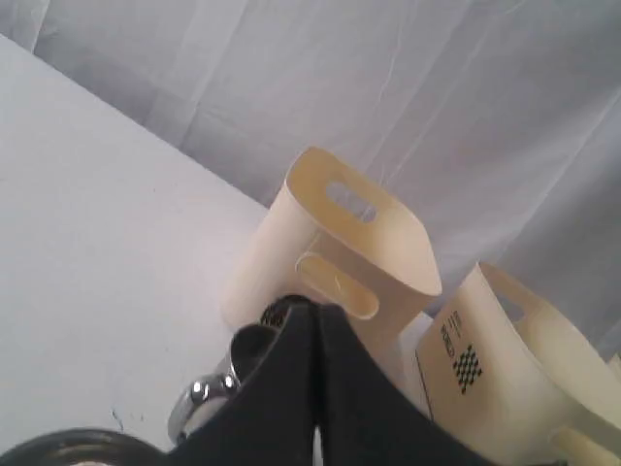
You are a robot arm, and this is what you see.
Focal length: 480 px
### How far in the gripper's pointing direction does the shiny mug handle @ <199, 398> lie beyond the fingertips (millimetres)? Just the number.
132

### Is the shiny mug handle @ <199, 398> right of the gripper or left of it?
left

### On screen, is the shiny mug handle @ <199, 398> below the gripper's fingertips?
yes

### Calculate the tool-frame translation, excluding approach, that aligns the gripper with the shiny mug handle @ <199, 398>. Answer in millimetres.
68 left; 136 down

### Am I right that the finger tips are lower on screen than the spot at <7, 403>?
no

